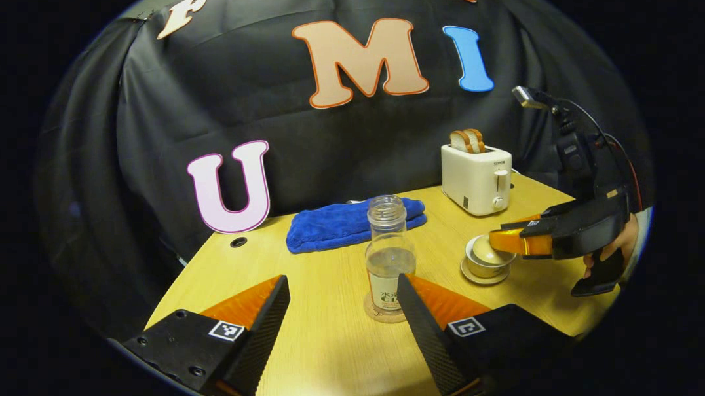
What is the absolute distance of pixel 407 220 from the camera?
45.0cm

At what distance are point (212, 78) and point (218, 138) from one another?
8.20 inches

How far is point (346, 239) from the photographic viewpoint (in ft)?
1.41

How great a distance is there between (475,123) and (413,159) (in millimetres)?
258

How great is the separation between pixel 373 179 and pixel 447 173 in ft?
0.70

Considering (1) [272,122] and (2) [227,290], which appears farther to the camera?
(1) [272,122]

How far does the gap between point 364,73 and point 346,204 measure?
0.41 m

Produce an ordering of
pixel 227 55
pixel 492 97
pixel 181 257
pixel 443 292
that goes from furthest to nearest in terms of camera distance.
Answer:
pixel 181 257
pixel 492 97
pixel 227 55
pixel 443 292

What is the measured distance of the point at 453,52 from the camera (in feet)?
1.45

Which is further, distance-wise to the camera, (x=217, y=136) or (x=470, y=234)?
(x=217, y=136)

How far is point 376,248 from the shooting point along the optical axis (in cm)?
20.0

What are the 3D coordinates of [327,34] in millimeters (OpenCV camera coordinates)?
(-58, -495, 393)

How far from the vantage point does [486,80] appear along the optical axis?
18.95 inches

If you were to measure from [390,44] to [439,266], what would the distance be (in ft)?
2.04

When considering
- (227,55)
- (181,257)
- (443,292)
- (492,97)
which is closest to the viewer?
(443,292)

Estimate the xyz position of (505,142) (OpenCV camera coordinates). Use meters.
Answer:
(0.540, -0.211, 0.567)

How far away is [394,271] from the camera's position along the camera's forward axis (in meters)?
0.19

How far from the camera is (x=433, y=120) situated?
0.55 metres

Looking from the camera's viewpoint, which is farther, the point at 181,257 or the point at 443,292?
the point at 181,257

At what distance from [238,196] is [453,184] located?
24.29 inches

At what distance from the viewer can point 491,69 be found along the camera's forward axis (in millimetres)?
463

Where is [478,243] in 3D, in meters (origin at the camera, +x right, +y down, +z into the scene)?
(0.189, 0.080, 0.267)

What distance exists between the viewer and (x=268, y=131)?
1.658ft
